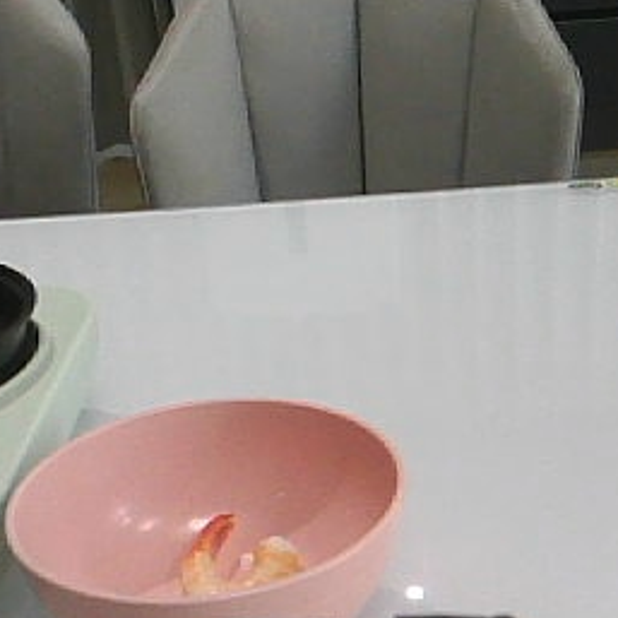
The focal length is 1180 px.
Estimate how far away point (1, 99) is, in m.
1.701
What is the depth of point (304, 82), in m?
1.317
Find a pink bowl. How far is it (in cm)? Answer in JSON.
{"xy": [102, 520], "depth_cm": 43.2}
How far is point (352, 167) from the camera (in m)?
1.345
